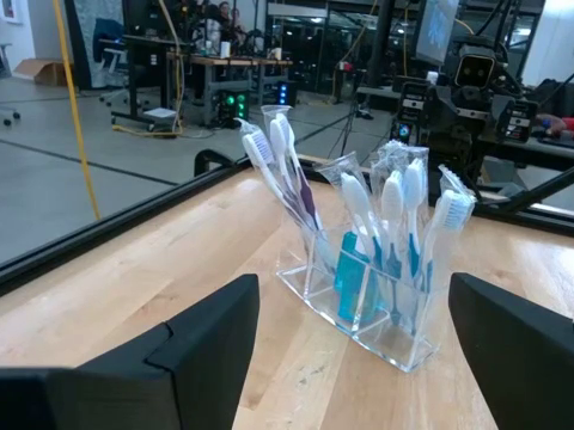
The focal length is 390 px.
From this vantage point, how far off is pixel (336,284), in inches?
It's about 14 inches away.
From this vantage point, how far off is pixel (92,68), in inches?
It's about 168 inches away.
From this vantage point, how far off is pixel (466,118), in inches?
It's about 20 inches away.
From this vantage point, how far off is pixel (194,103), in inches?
It's about 154 inches away.
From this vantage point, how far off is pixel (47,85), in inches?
It's about 196 inches away.
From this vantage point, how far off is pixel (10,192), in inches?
It's about 90 inches away.
